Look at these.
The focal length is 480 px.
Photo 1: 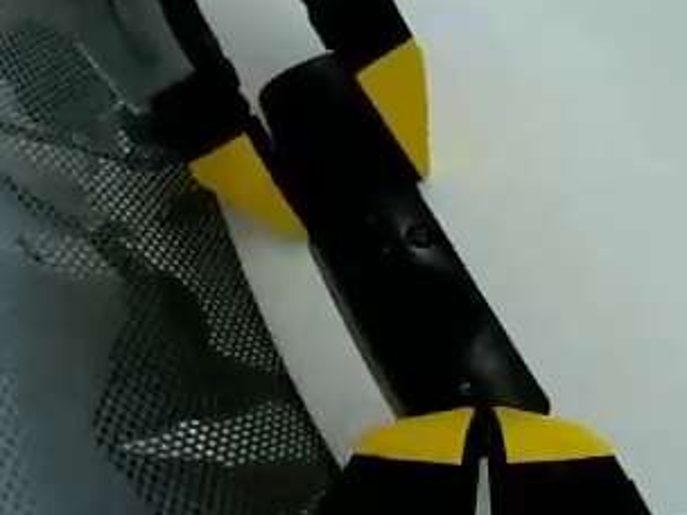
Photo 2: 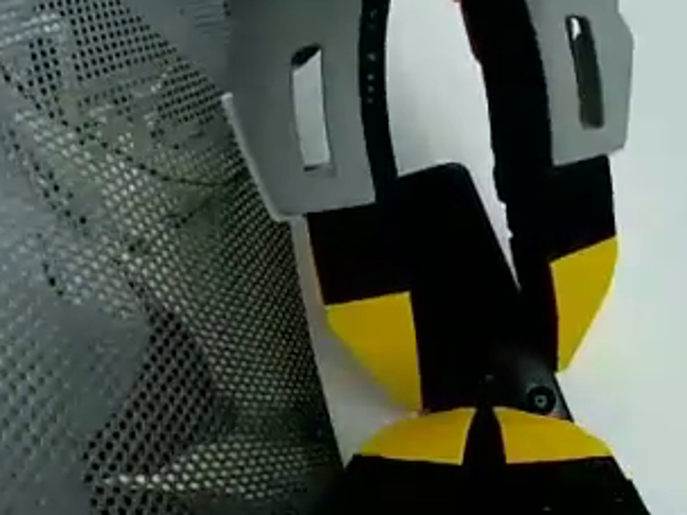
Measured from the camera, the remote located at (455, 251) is 14.9 centimeters away.
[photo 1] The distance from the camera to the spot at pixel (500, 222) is 14.8 centimeters.
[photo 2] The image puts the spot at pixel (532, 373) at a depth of 13.1 centimeters.
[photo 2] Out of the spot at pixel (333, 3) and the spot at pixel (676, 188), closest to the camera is the spot at pixel (333, 3).
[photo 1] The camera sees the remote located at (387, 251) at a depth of 15.2 centimeters.
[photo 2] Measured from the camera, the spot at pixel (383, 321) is 11.5 centimeters away.
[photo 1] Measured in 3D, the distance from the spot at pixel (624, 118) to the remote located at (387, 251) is 9.8 centimeters.
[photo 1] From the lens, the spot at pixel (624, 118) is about 14.2 centimeters away.
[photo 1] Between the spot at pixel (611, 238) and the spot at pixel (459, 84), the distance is 8.0 centimeters.
